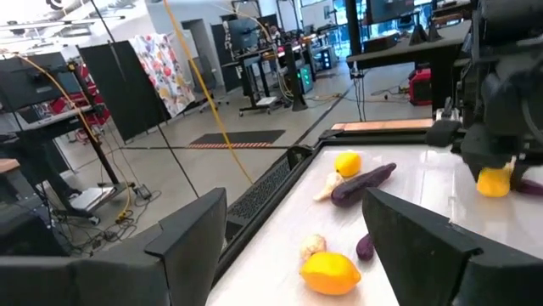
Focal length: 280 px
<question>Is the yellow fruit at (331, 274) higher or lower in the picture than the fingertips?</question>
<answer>The yellow fruit at (331, 274) is lower in the picture.</answer>
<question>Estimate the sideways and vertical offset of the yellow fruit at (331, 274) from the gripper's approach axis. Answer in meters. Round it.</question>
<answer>Move 0.06 meters right and 0.20 meters down.</answer>
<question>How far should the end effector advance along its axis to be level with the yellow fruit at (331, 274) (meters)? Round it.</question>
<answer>0.17 meters from the fingertips.</answer>
